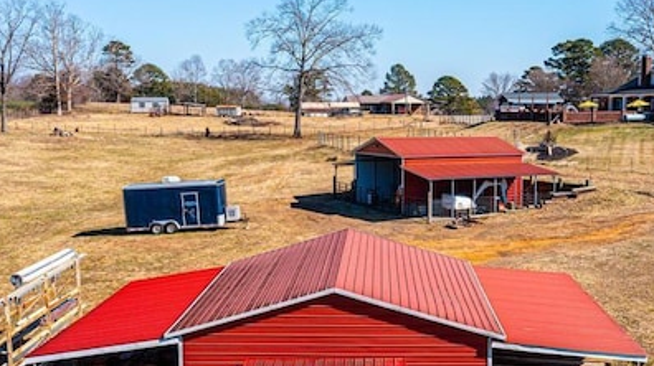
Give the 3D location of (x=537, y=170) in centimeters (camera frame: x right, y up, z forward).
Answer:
(1153, 68, 3765)

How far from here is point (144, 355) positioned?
53.4ft

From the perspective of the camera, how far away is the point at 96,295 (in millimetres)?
24129

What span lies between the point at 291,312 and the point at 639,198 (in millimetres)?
29875

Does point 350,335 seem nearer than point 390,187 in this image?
Yes

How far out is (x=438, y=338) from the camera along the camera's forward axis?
44.2 feet

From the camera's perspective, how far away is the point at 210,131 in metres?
80.2

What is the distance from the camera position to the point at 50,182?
51033mm

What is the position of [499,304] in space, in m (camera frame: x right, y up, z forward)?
(4.01, -2.82, 15.91)

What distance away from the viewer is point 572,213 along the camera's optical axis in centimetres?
3582

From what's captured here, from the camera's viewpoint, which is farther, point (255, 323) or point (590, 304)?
point (590, 304)

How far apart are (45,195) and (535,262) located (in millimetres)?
33380

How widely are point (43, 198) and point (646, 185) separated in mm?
37390

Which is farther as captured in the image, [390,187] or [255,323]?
[390,187]

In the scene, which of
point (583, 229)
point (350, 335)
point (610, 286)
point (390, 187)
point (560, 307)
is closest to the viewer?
point (350, 335)

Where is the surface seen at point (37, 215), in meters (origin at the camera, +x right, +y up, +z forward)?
(-16.18, -1.86, 40.63)

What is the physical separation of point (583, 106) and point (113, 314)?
66508 millimetres

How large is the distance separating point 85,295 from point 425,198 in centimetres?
1889

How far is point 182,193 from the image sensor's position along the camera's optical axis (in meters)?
34.3

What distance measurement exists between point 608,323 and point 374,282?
215 inches

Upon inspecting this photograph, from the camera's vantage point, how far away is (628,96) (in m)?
72.5

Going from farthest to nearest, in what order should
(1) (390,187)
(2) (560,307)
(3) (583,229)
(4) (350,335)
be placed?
1. (1) (390,187)
2. (3) (583,229)
3. (2) (560,307)
4. (4) (350,335)

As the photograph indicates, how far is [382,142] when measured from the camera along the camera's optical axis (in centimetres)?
4000
